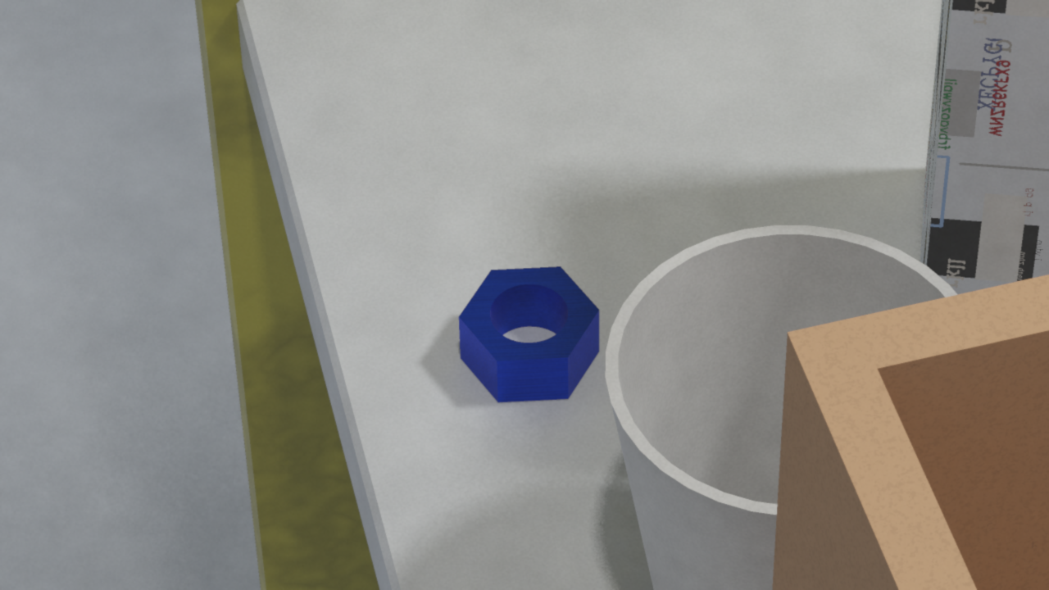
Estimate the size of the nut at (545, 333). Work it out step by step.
Actual span ~ 3.6 cm
Edges: (460, 337), (598, 331)
Span in pixels = sqrt((598 - 460)**2 + (337 - 331)**2) = 138 px
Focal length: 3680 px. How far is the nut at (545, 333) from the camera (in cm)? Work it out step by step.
Depth = focal length * actual span / span in pixels = 3680 * 3.6 / 138 = 96.0 cm
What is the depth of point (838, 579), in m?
0.692
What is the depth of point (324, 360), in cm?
99.9
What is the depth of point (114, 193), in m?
2.153
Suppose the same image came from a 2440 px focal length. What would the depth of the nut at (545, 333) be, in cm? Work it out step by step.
Depth = focal length * actual span / span in pixels = 2440 * 3.6 / 138 = 63.7 cm
